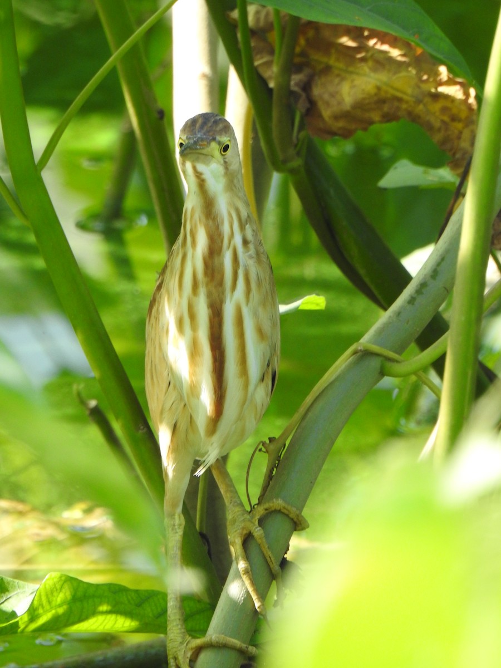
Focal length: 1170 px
1. How far from the camera would you say the green leaf at pixel [417, 176] is?
about 0.570 metres
